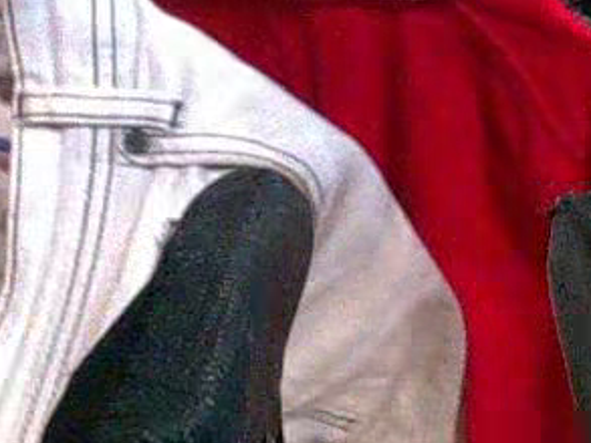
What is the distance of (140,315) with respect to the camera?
0.234 ft

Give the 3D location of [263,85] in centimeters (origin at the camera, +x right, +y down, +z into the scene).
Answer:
(-1.0, -4.1, 24.2)

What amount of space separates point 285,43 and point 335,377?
0.137m

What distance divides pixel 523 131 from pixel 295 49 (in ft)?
0.327

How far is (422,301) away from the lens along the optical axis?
0.318 m

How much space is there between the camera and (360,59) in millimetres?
322

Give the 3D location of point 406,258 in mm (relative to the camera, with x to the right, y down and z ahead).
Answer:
(42, 14, 308)

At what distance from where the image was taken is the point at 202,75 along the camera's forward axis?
21.9 centimetres

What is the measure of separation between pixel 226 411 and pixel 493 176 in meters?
0.269

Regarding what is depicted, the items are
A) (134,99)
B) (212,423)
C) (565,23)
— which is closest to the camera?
(212,423)

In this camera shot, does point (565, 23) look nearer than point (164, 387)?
No

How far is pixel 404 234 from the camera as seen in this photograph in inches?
12.05

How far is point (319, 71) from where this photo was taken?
33.0cm

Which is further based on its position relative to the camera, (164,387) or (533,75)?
(533,75)

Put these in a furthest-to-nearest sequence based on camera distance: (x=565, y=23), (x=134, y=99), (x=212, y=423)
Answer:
(x=565, y=23) → (x=134, y=99) → (x=212, y=423)

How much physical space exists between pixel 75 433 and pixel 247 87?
17.7cm

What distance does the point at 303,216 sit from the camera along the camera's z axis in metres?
0.099

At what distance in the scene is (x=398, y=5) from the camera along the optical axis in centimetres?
30.5

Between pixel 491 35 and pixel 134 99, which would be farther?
pixel 491 35

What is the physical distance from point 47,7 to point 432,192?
17.9cm

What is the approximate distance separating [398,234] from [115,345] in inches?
9.43

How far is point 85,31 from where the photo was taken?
200mm

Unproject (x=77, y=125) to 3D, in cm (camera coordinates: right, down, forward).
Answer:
(-5.3, -2.3, 19.9)
